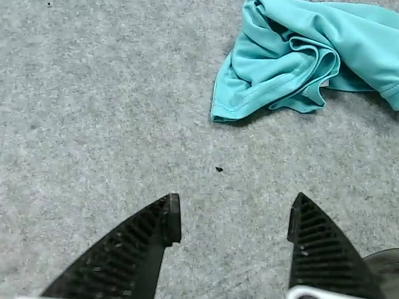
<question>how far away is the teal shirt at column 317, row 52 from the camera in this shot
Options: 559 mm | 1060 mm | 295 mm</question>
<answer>295 mm</answer>
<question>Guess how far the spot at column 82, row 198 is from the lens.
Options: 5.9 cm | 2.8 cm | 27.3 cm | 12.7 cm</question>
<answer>27.3 cm</answer>
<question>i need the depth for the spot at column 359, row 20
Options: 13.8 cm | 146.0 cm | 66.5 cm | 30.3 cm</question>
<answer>30.3 cm</answer>
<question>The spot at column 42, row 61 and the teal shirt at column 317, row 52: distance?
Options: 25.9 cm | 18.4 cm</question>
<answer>25.9 cm</answer>
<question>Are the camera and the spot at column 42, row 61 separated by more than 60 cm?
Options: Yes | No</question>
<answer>No</answer>
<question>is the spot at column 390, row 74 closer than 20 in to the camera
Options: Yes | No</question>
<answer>Yes</answer>
